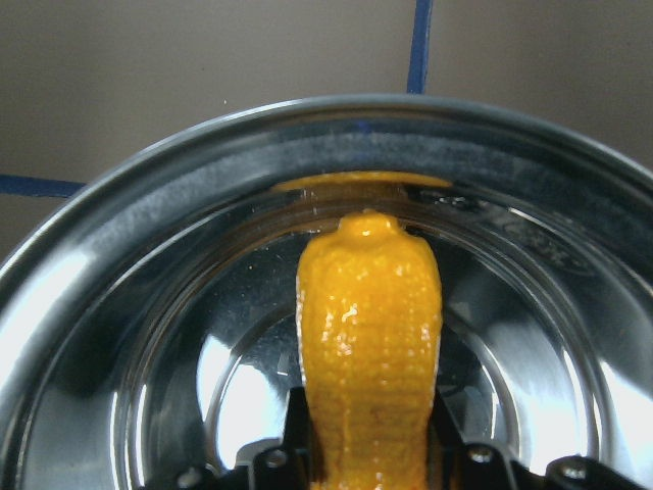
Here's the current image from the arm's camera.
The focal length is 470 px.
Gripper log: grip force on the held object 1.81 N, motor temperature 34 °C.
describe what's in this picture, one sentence A black gripper holds a yellow toy-like ear of corn over a shiny round metal dish, which sits on a greyish surface with blue lines.
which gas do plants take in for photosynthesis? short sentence Plants take in carbon dioxide for photosynthesis.
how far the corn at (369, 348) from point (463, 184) 2.1 inches.
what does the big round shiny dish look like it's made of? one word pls Metal
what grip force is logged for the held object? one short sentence The logged grip force is 1.81 N.
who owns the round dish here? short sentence I can't tell who owns the dish from the photo.
